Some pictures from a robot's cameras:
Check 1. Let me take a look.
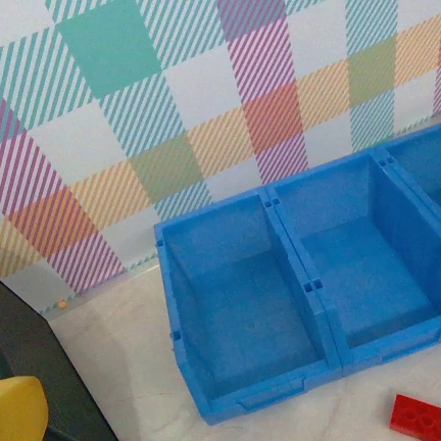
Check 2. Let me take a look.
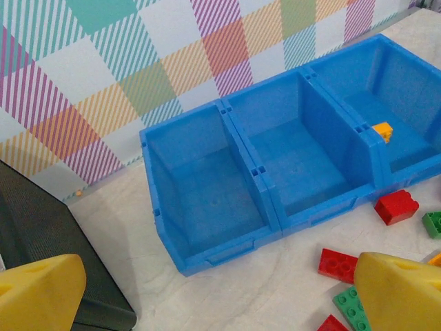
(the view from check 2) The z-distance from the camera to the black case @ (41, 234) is 32.3 cm.
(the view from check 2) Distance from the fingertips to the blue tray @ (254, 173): 28.4 cm.
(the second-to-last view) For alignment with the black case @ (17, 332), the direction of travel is left.
